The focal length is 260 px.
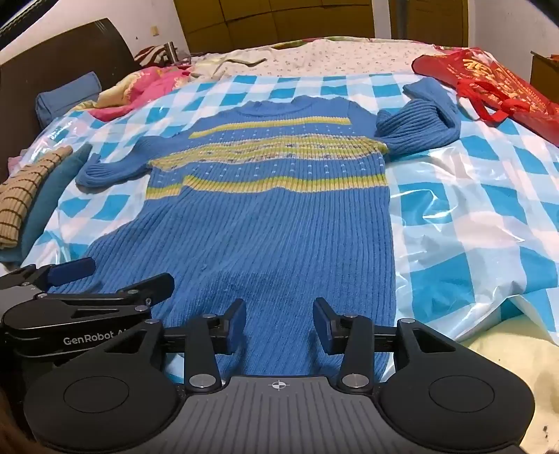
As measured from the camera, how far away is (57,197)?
412 millimetres

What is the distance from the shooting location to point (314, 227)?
0.768ft

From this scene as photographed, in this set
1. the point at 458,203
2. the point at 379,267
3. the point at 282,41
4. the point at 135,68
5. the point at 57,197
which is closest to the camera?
the point at 379,267

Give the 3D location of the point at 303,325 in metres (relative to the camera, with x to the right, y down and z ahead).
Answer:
(0.017, 0.061, 0.181)

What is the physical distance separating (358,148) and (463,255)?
0.645 ft

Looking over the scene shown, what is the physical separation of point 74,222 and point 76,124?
58.2 centimetres

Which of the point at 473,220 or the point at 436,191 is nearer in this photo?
the point at 473,220

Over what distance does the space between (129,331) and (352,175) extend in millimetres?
270

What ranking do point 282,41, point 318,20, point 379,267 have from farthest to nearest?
point 282,41
point 318,20
point 379,267

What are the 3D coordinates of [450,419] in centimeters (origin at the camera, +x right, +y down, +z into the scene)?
(3.6, 3.8, 3.7)

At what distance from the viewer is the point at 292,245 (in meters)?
0.222

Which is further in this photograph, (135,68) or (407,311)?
(135,68)

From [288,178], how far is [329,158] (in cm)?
6.6

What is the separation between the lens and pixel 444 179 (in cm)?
25.8

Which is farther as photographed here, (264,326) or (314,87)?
(314,87)

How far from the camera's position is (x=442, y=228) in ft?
0.721

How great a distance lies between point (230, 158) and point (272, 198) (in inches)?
4.67

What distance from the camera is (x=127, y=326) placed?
0.108 m

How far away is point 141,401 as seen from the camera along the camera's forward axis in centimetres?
4.4

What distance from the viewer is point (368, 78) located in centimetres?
48.9

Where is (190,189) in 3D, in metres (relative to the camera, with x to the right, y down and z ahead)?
(-0.108, -0.063, 0.298)

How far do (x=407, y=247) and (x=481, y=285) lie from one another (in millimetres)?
82

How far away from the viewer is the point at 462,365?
0.053 meters
